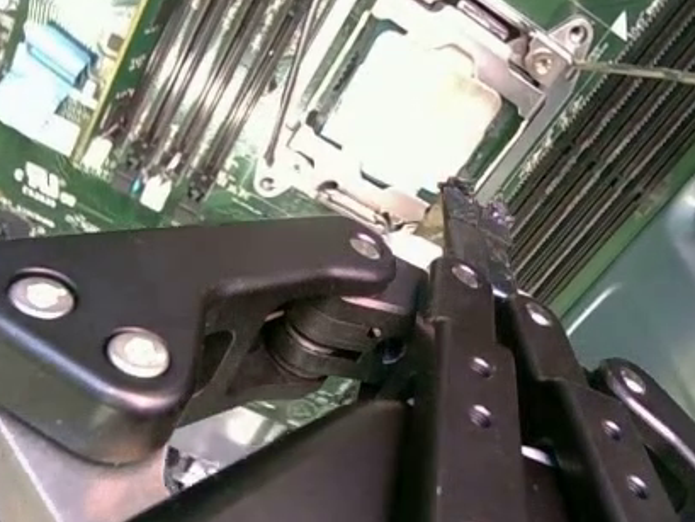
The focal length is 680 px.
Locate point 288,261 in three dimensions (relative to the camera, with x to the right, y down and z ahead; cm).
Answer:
(-0.9, 0.0, 10.1)

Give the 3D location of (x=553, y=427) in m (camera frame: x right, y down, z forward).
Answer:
(0.029, 0.024, 0.093)

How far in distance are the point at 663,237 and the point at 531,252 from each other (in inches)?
1.76

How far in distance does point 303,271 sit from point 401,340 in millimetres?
25

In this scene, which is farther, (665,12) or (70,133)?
(70,133)

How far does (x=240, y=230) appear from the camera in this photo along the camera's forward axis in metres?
0.102

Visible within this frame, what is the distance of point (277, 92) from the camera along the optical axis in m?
0.213

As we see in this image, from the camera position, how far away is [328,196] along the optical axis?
0.741 feet

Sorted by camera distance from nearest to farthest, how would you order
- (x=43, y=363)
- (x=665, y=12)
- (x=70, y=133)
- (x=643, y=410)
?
1. (x=43, y=363)
2. (x=643, y=410)
3. (x=665, y=12)
4. (x=70, y=133)

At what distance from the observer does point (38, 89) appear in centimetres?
21.5

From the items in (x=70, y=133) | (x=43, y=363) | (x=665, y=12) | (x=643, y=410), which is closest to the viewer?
(x=43, y=363)

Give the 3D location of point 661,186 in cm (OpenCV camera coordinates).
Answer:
(10.6, -2.5, 21.9)

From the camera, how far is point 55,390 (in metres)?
0.068

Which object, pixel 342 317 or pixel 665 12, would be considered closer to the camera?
pixel 342 317

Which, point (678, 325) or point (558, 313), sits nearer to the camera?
point (678, 325)

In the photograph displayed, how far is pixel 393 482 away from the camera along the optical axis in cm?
7.5

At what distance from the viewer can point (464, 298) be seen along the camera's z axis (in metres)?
0.111

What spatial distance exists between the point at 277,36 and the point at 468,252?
0.342 feet

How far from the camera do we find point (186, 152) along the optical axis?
0.729ft

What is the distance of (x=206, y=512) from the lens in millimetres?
62

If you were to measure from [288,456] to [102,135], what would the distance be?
15.9cm

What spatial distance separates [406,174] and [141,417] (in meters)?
0.161
